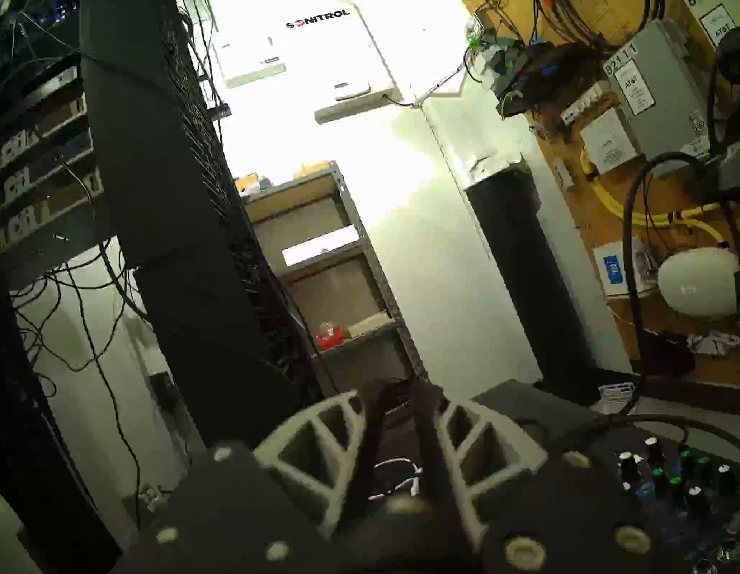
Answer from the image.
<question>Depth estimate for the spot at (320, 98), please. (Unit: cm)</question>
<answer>Roughly 180 centimetres from the viewpoint.</answer>
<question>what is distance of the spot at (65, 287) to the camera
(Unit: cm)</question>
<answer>The spot at (65, 287) sits about 116 centimetres away.</answer>
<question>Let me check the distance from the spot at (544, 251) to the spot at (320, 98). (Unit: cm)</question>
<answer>My estimate is 140 centimetres.</answer>
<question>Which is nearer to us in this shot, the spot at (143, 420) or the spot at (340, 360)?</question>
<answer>Pretty sure it's the spot at (143, 420).</answer>
